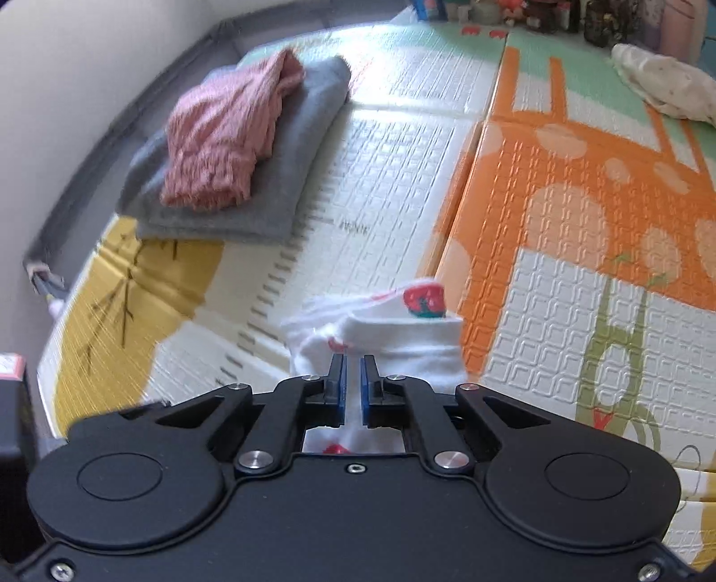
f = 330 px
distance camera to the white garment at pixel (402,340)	15.4 centimetres.
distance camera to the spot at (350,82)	41.5 centimetres.
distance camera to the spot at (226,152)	26.2 centimetres.
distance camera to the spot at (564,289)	21.0 centimetres.
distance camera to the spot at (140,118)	116.7 centimetres.
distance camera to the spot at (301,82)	34.1 centimetres.
